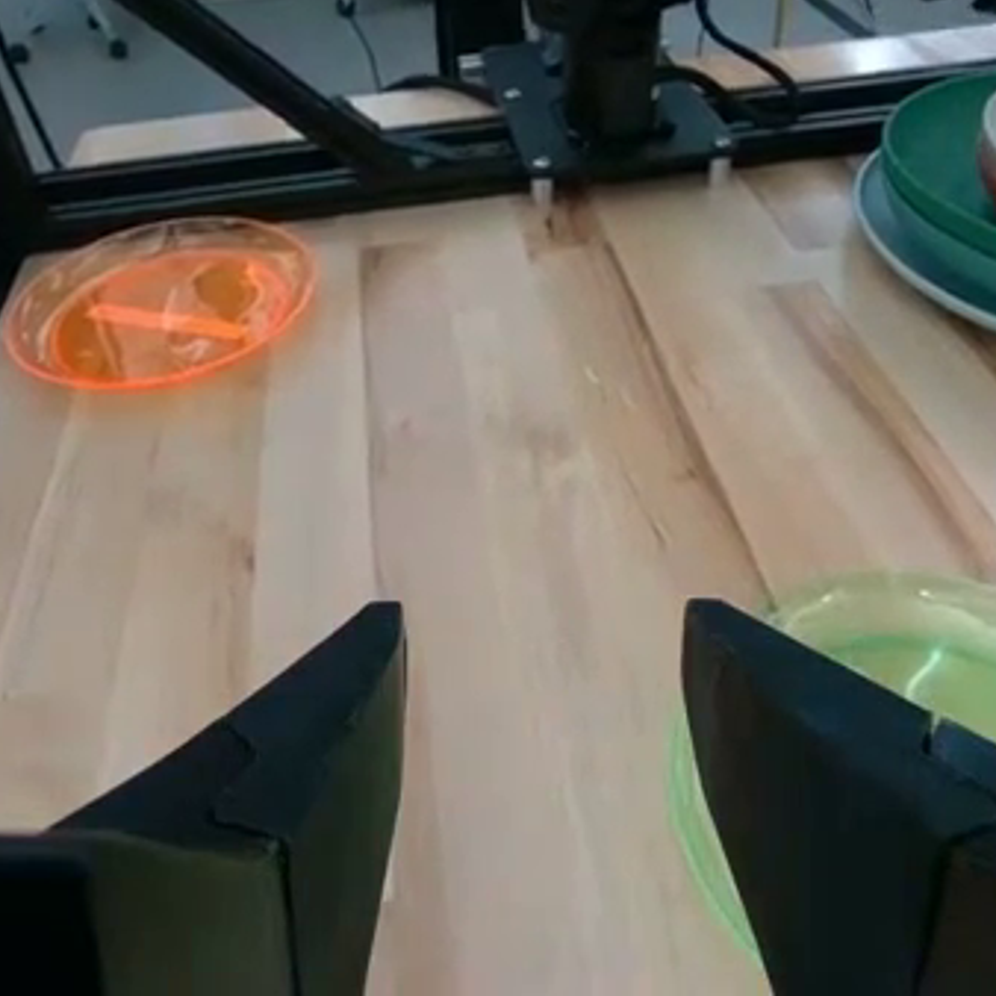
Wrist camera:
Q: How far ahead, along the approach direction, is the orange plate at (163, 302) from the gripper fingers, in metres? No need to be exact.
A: roughly 0.40 metres
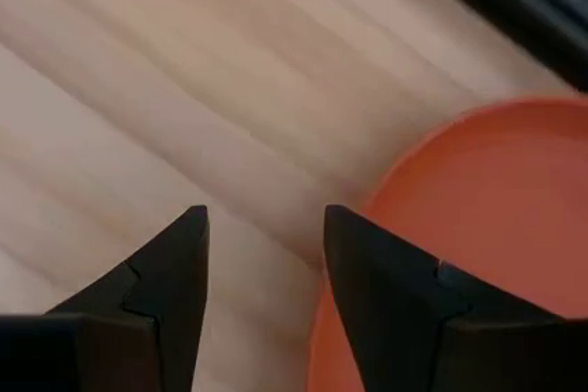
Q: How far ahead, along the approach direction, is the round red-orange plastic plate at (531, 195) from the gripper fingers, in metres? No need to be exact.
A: roughly 0.07 metres
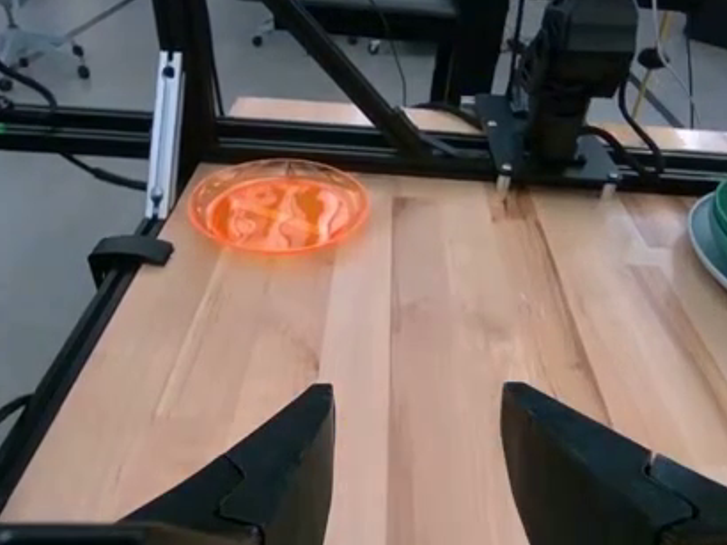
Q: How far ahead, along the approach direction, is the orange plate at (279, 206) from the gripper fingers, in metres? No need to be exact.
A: roughly 0.41 metres
